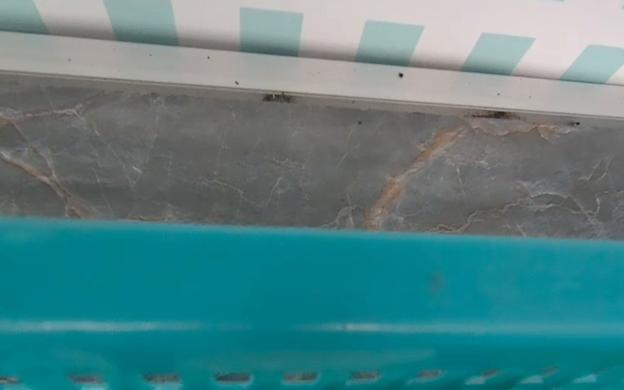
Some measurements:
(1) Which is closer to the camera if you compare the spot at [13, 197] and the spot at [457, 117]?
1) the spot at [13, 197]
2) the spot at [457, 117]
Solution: 1
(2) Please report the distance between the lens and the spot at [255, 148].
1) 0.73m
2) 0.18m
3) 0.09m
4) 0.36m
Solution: 2
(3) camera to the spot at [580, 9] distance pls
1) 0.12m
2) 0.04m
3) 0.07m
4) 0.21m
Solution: 4
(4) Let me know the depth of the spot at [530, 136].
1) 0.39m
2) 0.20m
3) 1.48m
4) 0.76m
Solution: 2
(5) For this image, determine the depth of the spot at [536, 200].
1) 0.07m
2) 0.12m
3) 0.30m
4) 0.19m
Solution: 4
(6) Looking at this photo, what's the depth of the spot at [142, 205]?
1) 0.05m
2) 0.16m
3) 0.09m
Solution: 2
